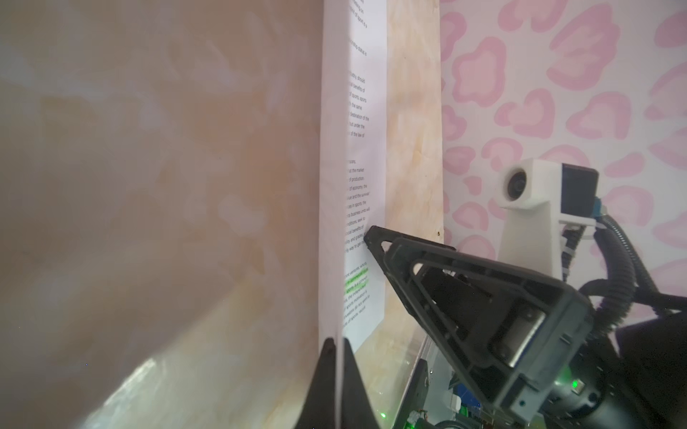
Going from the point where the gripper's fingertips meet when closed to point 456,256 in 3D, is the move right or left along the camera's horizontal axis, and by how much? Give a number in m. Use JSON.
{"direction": "right", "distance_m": 0.064}

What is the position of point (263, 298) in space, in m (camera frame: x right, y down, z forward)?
(-0.037, 0.041, 0.125)

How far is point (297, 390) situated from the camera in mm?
153

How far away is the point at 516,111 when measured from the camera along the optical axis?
0.372m

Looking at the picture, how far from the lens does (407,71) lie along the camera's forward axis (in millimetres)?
254

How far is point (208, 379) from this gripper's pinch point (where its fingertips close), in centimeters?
5.8

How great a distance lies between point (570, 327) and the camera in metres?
0.109

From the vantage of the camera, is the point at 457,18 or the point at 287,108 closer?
the point at 287,108

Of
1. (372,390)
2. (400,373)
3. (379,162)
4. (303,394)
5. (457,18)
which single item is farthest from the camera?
(457,18)

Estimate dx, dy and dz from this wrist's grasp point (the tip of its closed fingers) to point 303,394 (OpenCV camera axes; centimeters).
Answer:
(-2.0, 6.0, 6.4)

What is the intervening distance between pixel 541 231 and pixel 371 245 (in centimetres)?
11.1

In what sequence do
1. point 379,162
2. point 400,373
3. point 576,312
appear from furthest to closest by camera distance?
point 400,373
point 379,162
point 576,312

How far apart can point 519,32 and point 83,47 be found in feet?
1.527

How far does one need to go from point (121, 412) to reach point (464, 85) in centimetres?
49.6

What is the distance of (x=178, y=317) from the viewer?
0.304ft

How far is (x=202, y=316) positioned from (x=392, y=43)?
0.809 feet

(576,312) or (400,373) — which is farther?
(400,373)

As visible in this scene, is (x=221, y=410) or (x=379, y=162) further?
(x=379, y=162)

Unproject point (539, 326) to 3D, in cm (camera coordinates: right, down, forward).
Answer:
(9.3, 4.8, 10.8)

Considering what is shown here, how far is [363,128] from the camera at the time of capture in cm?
18.9

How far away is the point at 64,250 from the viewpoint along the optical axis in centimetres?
6.8

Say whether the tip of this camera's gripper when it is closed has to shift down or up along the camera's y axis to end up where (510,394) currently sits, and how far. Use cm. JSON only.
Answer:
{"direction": "down", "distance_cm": 2.7}

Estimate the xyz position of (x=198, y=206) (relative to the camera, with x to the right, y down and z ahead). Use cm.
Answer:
(-5.4, -0.3, 9.6)

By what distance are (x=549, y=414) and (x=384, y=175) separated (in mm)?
189

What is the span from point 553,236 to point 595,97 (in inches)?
12.93

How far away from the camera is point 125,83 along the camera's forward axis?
0.247 ft

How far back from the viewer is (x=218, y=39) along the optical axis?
97 mm
